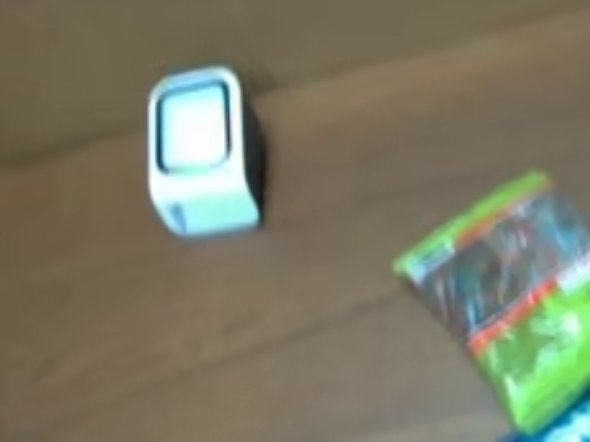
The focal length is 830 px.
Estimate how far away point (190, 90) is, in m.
0.736
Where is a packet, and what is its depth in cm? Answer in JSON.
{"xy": [517, 277], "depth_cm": 59.8}
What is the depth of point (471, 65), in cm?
77.1
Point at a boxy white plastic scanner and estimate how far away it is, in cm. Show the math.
Location: (205, 123)
Edge pixels: (206, 70), (206, 233)
Span in the image = 233 - 70 = 163 px
True span: about 14.5 cm
Distance = focal length * true span / span in the image = 830 * 14.5 / 163 = 73.8 cm
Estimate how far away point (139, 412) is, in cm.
66.5
